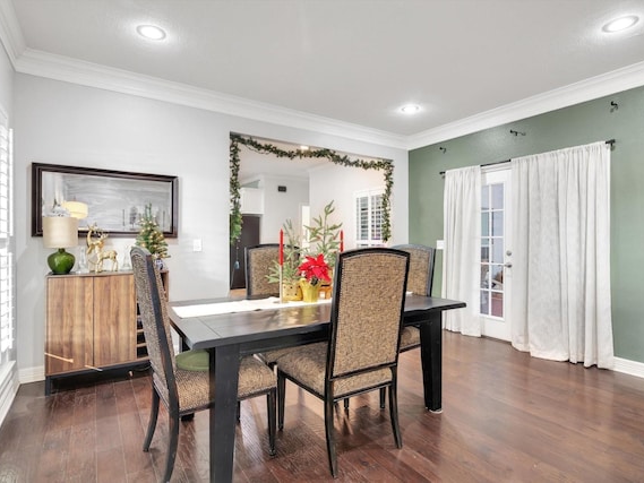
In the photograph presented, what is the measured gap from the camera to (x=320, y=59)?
312 cm

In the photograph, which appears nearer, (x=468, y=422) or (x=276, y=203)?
(x=468, y=422)

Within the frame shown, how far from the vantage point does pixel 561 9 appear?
2393 millimetres

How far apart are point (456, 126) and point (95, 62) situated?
394cm

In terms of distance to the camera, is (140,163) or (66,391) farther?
(140,163)

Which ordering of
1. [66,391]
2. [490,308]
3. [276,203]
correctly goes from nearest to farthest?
1. [66,391]
2. [490,308]
3. [276,203]

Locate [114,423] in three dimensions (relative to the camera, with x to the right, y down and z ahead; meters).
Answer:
(-1.33, 1.17, 2.46)

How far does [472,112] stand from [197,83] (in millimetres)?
3038

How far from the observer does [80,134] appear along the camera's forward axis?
3.33 meters

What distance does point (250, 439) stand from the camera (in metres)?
2.27

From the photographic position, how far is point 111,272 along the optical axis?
3.15m

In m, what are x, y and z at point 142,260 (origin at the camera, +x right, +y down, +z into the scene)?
(-0.81, 0.09, 1.73)

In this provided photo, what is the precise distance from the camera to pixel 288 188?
8.87m

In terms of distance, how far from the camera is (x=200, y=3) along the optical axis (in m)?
2.41

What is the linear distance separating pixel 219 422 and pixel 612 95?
4166 millimetres

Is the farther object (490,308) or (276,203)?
(276,203)

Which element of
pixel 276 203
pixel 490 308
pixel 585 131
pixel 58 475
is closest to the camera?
pixel 58 475

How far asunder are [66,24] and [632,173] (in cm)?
466

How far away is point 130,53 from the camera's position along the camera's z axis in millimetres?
3077

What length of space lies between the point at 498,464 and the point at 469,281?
2893 millimetres

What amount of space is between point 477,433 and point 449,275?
273 cm

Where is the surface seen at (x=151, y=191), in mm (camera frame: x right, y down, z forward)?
(-1612, -471, 3615)

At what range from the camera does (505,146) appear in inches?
169
